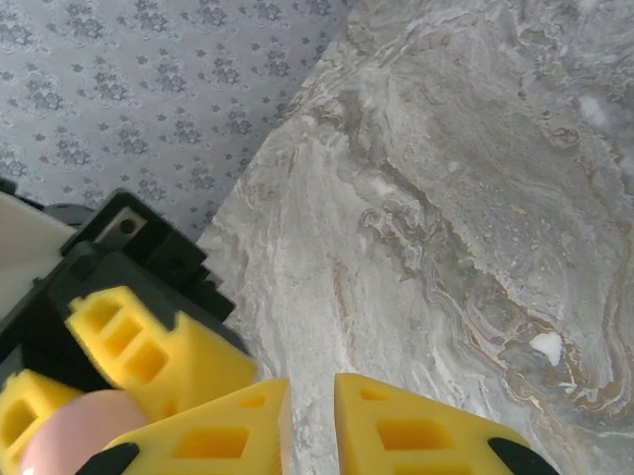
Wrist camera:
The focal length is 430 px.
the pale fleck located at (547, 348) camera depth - 0.282 m
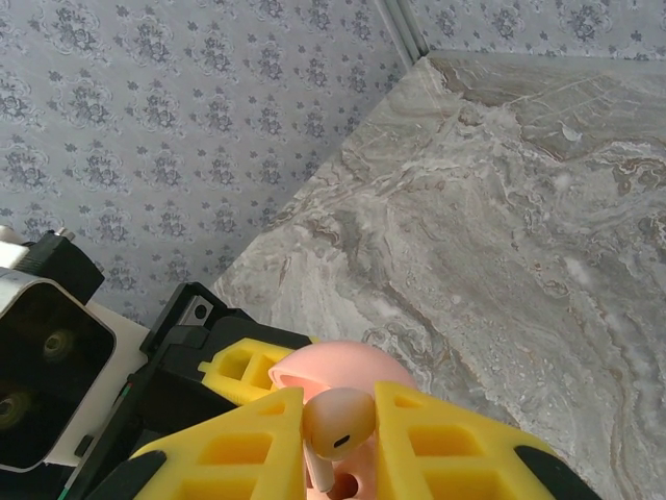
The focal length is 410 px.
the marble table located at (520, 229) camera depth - 0.429 m
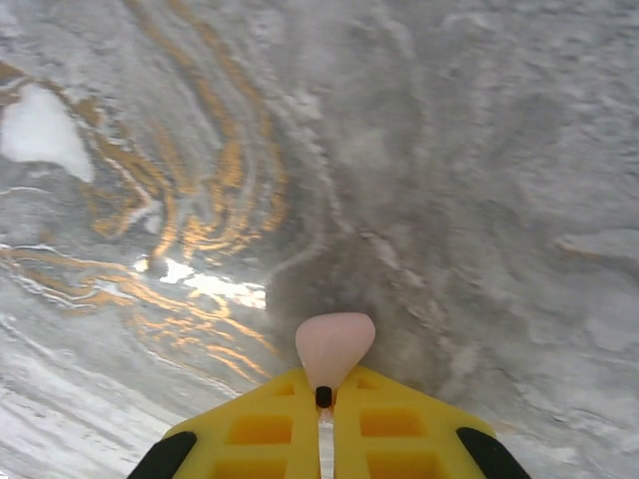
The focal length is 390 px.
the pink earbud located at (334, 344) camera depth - 0.085 m
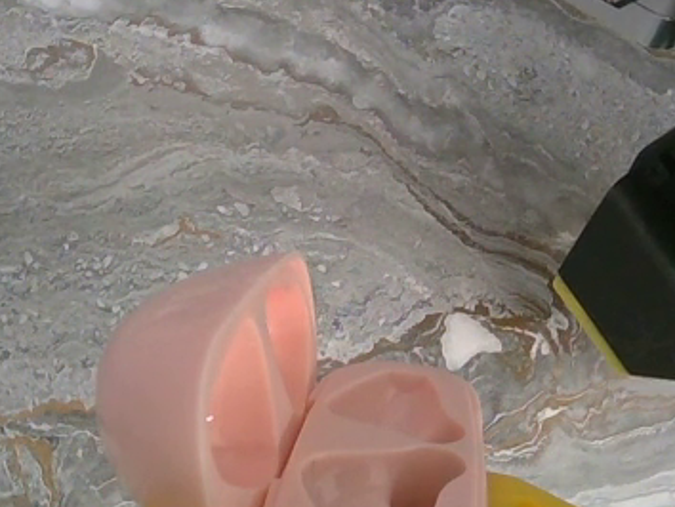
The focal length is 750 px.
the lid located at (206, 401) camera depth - 0.062 m
